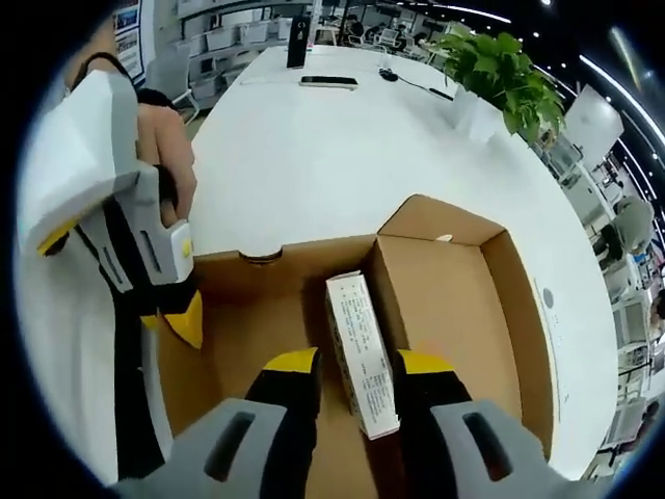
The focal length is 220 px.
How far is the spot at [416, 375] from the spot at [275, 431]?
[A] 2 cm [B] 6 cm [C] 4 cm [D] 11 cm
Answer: [B]
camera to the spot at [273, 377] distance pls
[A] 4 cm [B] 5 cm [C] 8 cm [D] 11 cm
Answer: [C]
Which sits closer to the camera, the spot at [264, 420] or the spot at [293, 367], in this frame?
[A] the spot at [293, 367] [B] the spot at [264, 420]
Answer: [B]
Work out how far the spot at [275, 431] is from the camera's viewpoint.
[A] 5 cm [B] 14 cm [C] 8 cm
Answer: [A]
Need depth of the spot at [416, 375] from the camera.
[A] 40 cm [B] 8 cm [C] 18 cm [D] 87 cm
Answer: [B]
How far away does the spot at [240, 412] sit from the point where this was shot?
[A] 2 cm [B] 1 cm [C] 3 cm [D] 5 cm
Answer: [D]
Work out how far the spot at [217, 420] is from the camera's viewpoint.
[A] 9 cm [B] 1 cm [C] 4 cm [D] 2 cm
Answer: [C]
